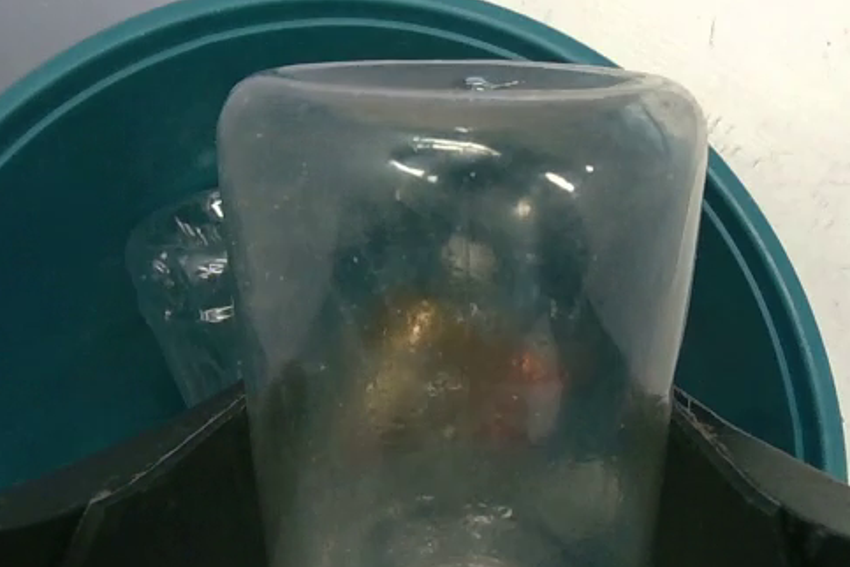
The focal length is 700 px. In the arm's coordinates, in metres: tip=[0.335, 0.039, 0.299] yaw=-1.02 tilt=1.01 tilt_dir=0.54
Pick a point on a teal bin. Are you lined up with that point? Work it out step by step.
Teal bin: pixel (46, 361)
Spot straight below the gripper: (475, 387)
Error right in the image ≈ -0.140 m
Error up in the image ≈ 0.005 m
Image right, in the arm's axes = (cos(yaw), sin(yaw)) = (cos(-1.02), sin(-1.02)) = (0.523, -0.852)
Image up, in the arm's axes = (-sin(yaw), cos(yaw)) = (0.852, 0.523)
Move = error right · image right + error up · image up = -0.140 · (0.523, -0.852) + 0.005 · (0.852, 0.523) = (-0.069, 0.122) m
Goal = tip + move = (0.335, 0.039) + (-0.069, 0.122) = (0.266, 0.161) m
Distance to move = √((-0.069)² + 0.122²) = 0.140 m
Lined up (within 0.02 m)? 0.140 ≥ 0.02, so no
